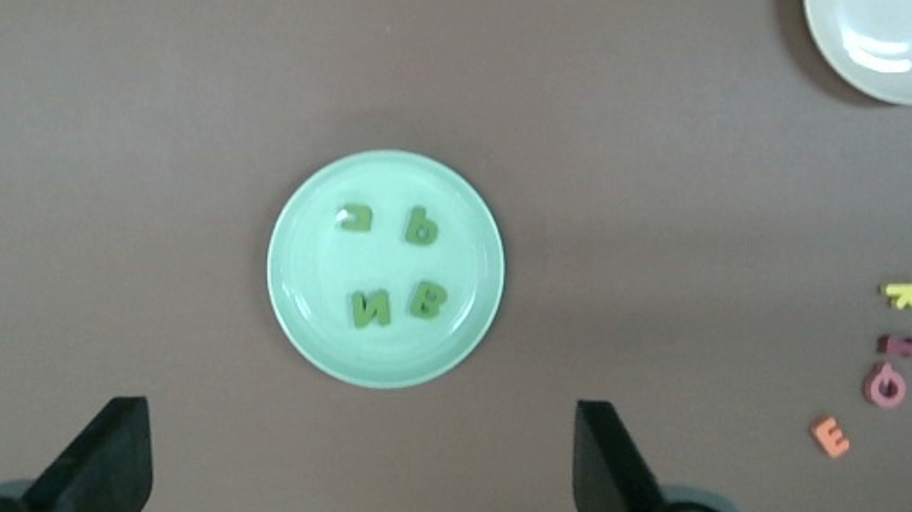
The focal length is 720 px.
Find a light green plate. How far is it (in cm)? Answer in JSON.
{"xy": [387, 255], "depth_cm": 62.9}
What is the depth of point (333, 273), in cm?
62.7
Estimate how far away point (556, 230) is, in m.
0.641
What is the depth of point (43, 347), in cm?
62.0
